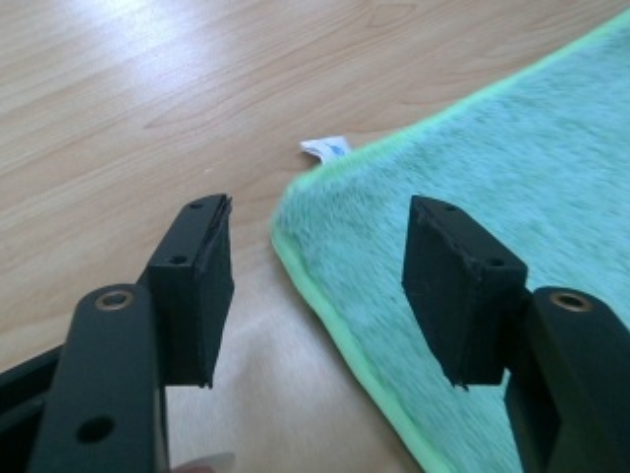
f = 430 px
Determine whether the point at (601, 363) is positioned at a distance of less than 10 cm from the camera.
yes
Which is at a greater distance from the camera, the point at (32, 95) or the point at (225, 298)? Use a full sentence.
For the point at (32, 95) versus the point at (225, 298), the deeper object is the point at (32, 95).
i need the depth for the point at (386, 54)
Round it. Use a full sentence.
The point at (386, 54) has a depth from the camera of 21 cm.
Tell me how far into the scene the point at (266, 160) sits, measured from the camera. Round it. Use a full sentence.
The distance from the camera to the point at (266, 160) is 18 cm.
